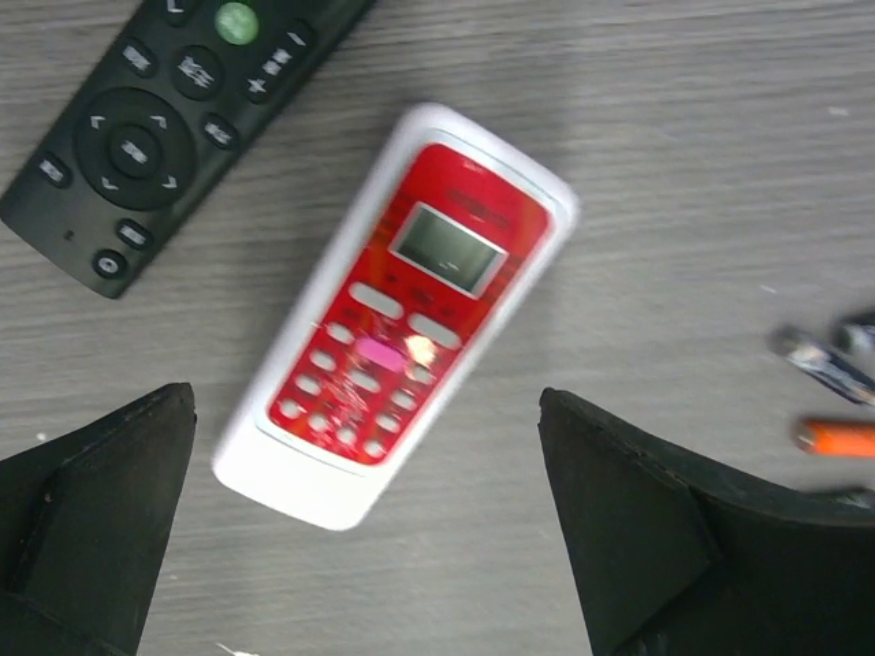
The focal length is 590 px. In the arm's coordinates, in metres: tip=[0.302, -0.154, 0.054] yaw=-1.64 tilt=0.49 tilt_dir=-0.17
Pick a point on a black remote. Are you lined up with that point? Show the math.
Black remote: at (208, 62)
Spot straight below the gripper: (360, 364)
Offset right in the picture ≈ -0.036 m
Offset up in the picture ≈ 0.080 m
Picture right, in the arm's axes = (cos(yaw), sin(yaw)) = (cos(-1.64), sin(-1.64)) = (-0.069, -0.998)
Picture up, in the arm's axes = (-sin(yaw), cos(yaw)) = (0.998, -0.069)
Move = offset right × picture right + offset up × picture up = -0.036 × (-0.069, -0.998) + 0.080 × (0.998, -0.069) = (0.082, 0.030) m
New position = tip + move = (0.302, -0.154) + (0.082, 0.030) = (0.384, -0.124) m
Distance to move = √(0.082² + 0.030²) = 0.087 m
Lined up (within 0.02 m)? 0.087 ≥ 0.02, so no
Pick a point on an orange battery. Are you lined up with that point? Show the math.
Orange battery: at (825, 438)
Spot straight below the gripper: (360, 364)
Offset right in the picture ≈ 0.160 m
Offset up in the picture ≈ -0.036 m
Picture right, in the arm's axes = (cos(yaw), sin(yaw)) = (cos(-1.64), sin(-1.64)) = (-0.069, -0.998)
Picture up, in the arm's axes = (-sin(yaw), cos(yaw)) = (0.998, -0.069)
Move = offset right × picture right + offset up × picture up = 0.160 × (-0.069, -0.998) + (-0.036) × (0.998, -0.069) = (-0.047, -0.157) m
New position = tip + move = (0.302, -0.154) + (-0.047, -0.157) = (0.255, -0.311) m
Distance to move = √((-0.047)² + (-0.157)²) = 0.164 m
Lined up (within 0.02 m)? 0.164 ≥ 0.02, so no
